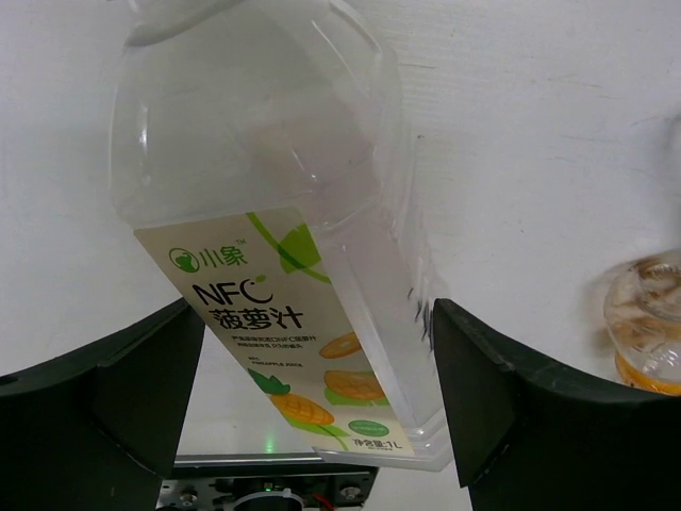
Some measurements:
> Depth to the white-green-orange label @ (266, 214), please.
10.4 centimetres
> Roughly how far is the white-green-orange label @ (266, 214) from the surface at (637, 154) in the actual scene?
18.9 centimetres
> checking depth order, the surface at (637, 154) or the surface at (268, 78) nearer the camera?
the surface at (268, 78)
> the surface at (288, 371) further than 27 centimetres from cam
no
> I want the one farther from the camera, the surface at (161, 367) or the surface at (586, 353).
the surface at (586, 353)
> I need to know if the surface at (333, 300) is closer than 30 centimetres to the camera.
yes
> Depth reading at the surface at (635, 341)?
25.7 centimetres
